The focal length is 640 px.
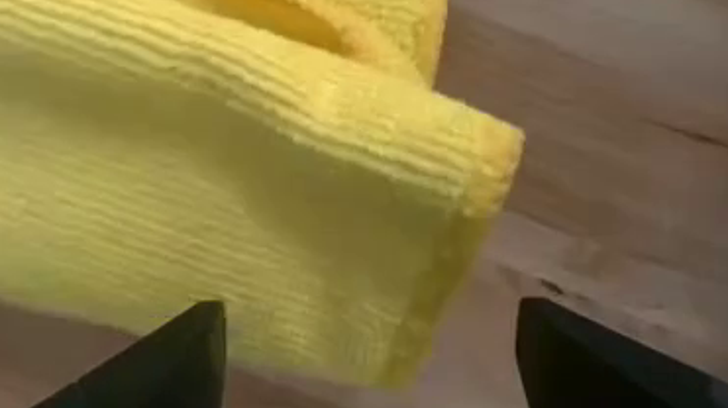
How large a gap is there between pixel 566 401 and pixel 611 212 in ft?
0.183

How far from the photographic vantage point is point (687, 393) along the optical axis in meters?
0.073

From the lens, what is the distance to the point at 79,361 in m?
0.139

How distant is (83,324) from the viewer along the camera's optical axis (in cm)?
13.6

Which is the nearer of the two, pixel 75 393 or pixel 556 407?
pixel 75 393

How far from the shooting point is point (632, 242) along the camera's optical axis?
0.136m

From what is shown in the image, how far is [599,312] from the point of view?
139mm

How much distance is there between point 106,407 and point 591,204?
4.04 inches

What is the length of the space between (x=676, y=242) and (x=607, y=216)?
1.6 cm

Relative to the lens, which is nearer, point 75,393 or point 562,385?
point 75,393

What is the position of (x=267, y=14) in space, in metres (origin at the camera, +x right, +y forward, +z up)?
(-0.018, 0.114, 0.034)

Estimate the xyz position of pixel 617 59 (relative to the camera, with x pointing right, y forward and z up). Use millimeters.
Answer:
(49, 128, 28)

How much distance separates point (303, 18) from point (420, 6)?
2.1 cm

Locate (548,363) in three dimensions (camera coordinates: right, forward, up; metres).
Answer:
(0.027, 0.095, -0.023)

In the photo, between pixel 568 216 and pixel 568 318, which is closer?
pixel 568 318

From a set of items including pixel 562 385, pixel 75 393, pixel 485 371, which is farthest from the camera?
pixel 485 371

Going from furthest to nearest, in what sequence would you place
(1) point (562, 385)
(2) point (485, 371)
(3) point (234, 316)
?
(2) point (485, 371) > (3) point (234, 316) > (1) point (562, 385)

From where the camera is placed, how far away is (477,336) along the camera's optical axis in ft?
0.459

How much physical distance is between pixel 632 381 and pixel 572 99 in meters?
0.068

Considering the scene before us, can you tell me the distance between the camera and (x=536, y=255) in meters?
0.136

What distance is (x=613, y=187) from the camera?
0.437 feet

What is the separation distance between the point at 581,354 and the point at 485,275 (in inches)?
2.03

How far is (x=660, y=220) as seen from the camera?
13.5 centimetres
